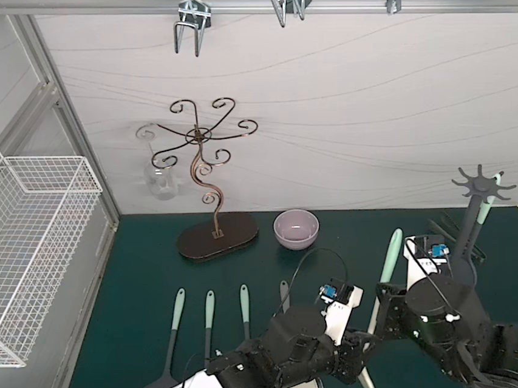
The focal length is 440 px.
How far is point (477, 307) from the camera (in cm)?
47.0
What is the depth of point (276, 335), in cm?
55.8
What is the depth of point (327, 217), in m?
1.158
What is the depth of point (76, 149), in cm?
106.2
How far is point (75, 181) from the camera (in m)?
0.737
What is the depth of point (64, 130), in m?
1.020
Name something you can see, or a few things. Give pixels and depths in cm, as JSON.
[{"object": "small metal hook", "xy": [393, 0], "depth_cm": 79.5}, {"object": "pink bowl", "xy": [296, 230], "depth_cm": 114.3}, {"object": "brown wire mug tree", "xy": [225, 236], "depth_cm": 115.9}]
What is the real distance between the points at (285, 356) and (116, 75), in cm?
75.7
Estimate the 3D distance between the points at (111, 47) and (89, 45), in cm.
4.5
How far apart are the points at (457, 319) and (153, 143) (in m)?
0.746
